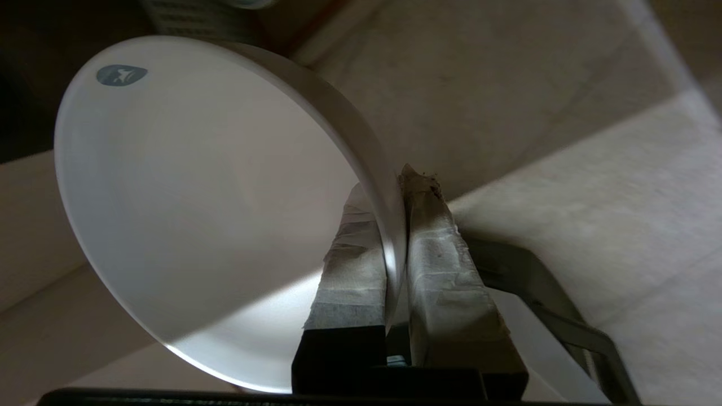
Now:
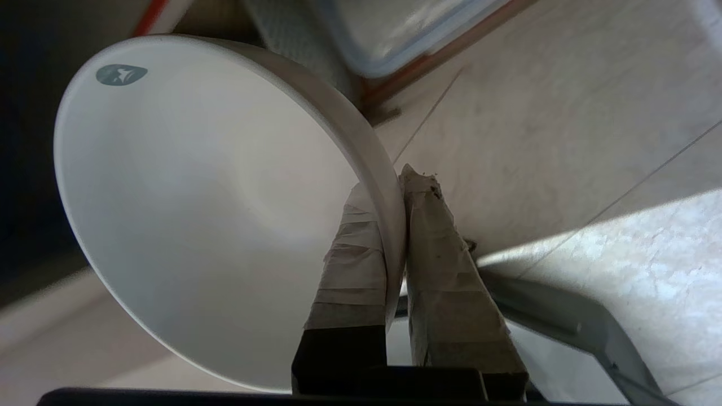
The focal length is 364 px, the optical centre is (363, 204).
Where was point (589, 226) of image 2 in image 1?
[510, 173]
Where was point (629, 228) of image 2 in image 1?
[546, 170]
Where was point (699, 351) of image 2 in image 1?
[617, 283]
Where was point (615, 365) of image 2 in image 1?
[538, 302]
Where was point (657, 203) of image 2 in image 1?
[569, 143]
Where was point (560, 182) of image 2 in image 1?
[479, 132]
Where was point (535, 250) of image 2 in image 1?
[464, 204]
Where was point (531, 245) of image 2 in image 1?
[460, 199]
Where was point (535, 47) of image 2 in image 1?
out of view
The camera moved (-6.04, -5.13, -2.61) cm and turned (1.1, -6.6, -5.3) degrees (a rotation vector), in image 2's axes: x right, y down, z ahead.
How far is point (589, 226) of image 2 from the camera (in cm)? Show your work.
Same point in image 1: (510, 173)
Lens distortion: small
Corrected for the turn = (510, 173) rotated by (-1.1, 6.6, 5.3) degrees = (563, 195)
Disparity in y = 195 - 226 = -31 px
Pixels from centre = 195 - 204 = -9 px
Depth = (focal length × move down - pixels from centre × move ahead) / disparity = (364 × (-5.13) - (-9) × (-2.61)) / (-31) = (-1867.32 - 23.49) / (-31) = -1890.81 / (-31) = 61.0 cm
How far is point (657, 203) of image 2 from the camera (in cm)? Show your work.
Same point in image 1: (569, 143)
Lens distortion: small
Corrected for the turn = (569, 143) rotated by (-1.1, 6.6, 5.3) degrees = (633, 168)
Disparity in y = 168 - 203 = -35 px
Pixels from centre = 168 - 204 = -36 px
Depth = (focal length × move down - pixels from centre × move ahead) / disparity = (364 × (-5.13) - (-36) × (-2.61)) / (-35) = (-1867.32 - 93.96) / (-35) = -1961.28 / (-35) = 56.0 cm
